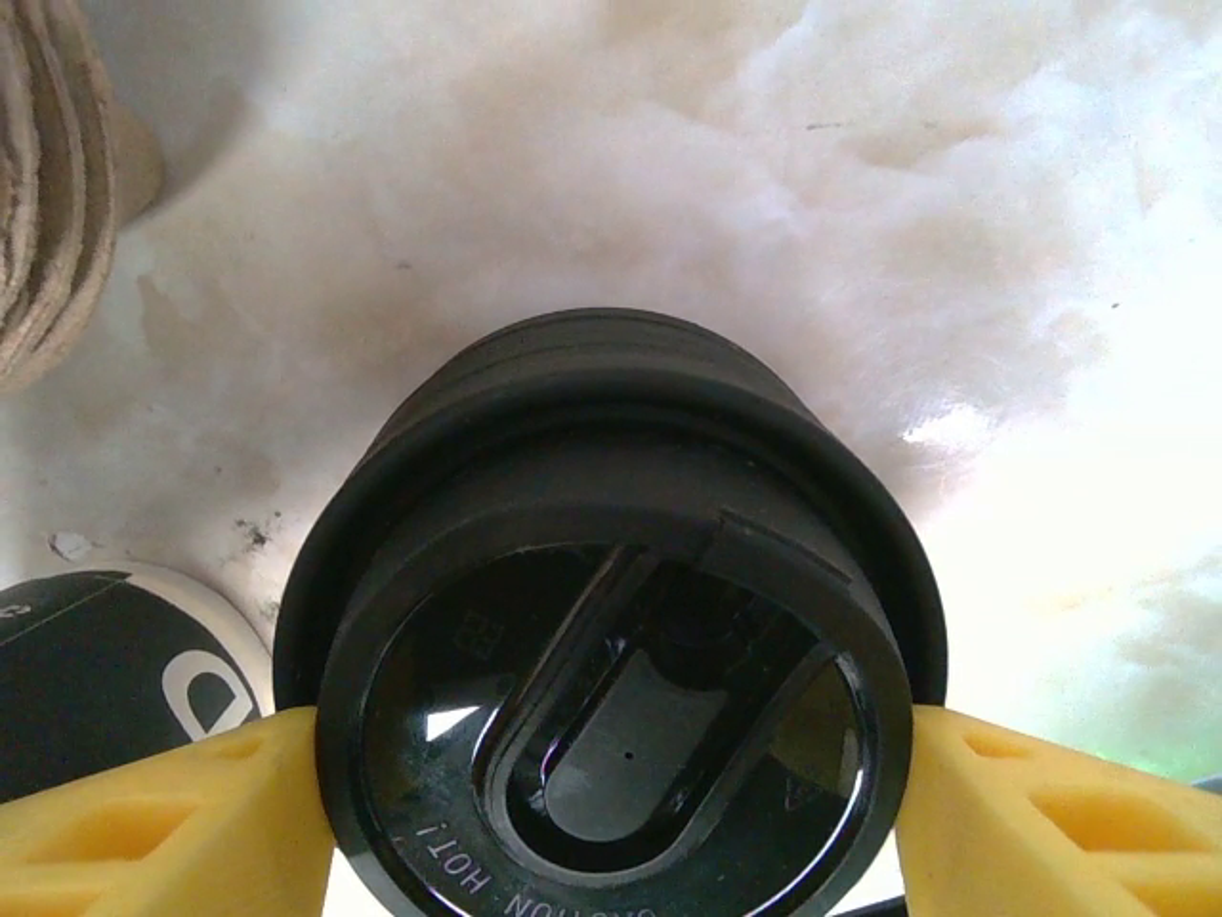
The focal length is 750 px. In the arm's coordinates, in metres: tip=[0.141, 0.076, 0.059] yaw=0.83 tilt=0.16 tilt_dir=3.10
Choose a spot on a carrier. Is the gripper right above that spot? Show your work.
Carrier: pixel (50, 170)
Where the gripper would land: (616, 750)
Gap right in the picture ≈ -0.061 m
Gap up in the picture ≈ 0.067 m
Picture right, in the arm's axes = (cos(yaw), sin(yaw)) = (cos(0.83), sin(0.83)) = (0.675, 0.738)
Picture up, in the arm's axes = (-sin(yaw), cos(yaw)) = (-0.738, 0.675)
Move = gap right × picture right + gap up × picture up = -0.061 × (0.675, 0.738) + 0.067 × (-0.738, 0.675) = (-0.091, 0.000) m
Goal = tip + move = (0.141, 0.076) + (-0.091, 0.000) = (0.050, 0.076) m
Length of the move = √((-0.091)² + 0.000²) = 0.091 m
Lined up (within 0.02 m)? 0.091 ≥ 0.02, so no
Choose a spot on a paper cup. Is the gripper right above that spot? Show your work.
Paper cup: pixel (96, 669)
Where the gripper would land: (616, 750)
Gap right in the picture ≈ -0.087 m
Gap up in the picture ≈ -0.008 m (as if seen from straight overhead; perspective puts the point's pixel above the landing spot)
Picture right, in the arm's axes = (cos(yaw), sin(yaw)) = (cos(0.83), sin(0.83)) = (0.675, 0.738)
Picture up, in the arm's axes = (-sin(yaw), cos(yaw)) = (-0.738, 0.675)
Move = gap right × picture right + gap up × picture up = -0.087 × (0.675, 0.738) + (-0.008) × (-0.738, 0.675) = (-0.053, -0.070) m
Goal = tip + move = (0.141, 0.076) + (-0.053, -0.070) = (0.088, 0.006) m
Length of the move = √((-0.053)² + (-0.070)²) = 0.088 m
Lined up (within 0.02 m)? 0.088 ≥ 0.02, so no
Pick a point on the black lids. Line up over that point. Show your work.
Black lids: pixel (611, 575)
Where the gripper would land: (616, 750)
Gap right in the picture ≈ 0.001 m
Gap up in the picture ≈ 0.028 m
Picture right, in the arm's axes = (cos(yaw), sin(yaw)) = (cos(0.83), sin(0.83)) = (0.675, 0.738)
Picture up, in the arm's axes = (-sin(yaw), cos(yaw)) = (-0.738, 0.675)
Move = gap right × picture right + gap up × picture up = 0.001 × (0.675, 0.738) + 0.028 × (-0.738, 0.675) = (-0.020, 0.020) m
Goal = tip + move = (0.141, 0.076) + (-0.020, 0.020) = (0.121, 0.096) m
Length of the move = √((-0.020)² + 0.020²) = 0.028 m
Lined up to begin with (within 0.02 m)? 0.028 ≥ 0.02, so no
